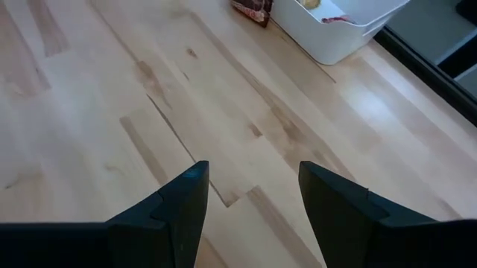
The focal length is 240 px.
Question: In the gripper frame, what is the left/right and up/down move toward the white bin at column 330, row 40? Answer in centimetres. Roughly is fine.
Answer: Go 11 cm to the right and 6 cm up.

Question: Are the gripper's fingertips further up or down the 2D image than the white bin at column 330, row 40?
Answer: In the 2D image, the gripper's fingertips appear further down.

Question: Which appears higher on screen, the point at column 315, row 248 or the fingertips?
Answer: The fingertips are higher in the picture.

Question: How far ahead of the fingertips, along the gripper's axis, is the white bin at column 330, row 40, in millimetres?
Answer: Around 243 mm forward.

